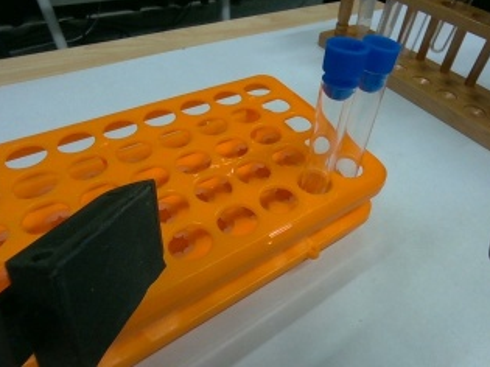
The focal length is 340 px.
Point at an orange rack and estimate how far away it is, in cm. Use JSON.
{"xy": [212, 140], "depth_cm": 18.7}
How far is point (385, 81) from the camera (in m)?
0.146
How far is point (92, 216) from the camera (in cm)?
6.8
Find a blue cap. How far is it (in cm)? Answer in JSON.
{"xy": [346, 56], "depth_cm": 11.9}
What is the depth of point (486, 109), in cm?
30.6
